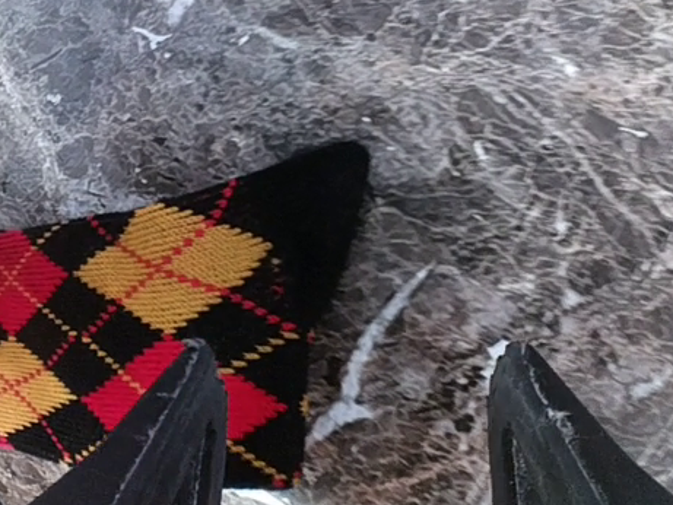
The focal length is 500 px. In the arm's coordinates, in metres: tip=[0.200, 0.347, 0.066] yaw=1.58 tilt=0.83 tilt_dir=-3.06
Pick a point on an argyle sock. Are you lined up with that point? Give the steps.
Argyle sock: pixel (75, 315)
Where the gripper would land, going straight down: (374, 345)
Error right in the image: about -0.089 m
Error up in the image: about 0.005 m
Image right, in the arm's axes = (cos(yaw), sin(yaw)) = (cos(1.58), sin(1.58)) = (-0.009, 1.000)
Image up, in the arm's axes = (-sin(yaw), cos(yaw)) = (-1.000, -0.009)
Move = error right * image right + error up * image up = -0.089 * (-0.009, 1.000) + 0.005 * (-1.000, -0.009) = (-0.004, -0.089) m
Target = tip + move = (0.200, 0.347) + (-0.004, -0.089) = (0.196, 0.258) m
Distance to move = sqrt((-0.004)^2 + (-0.089)^2) = 0.089 m
Lined up (within 0.02 m)? 0.089 >= 0.02, so no
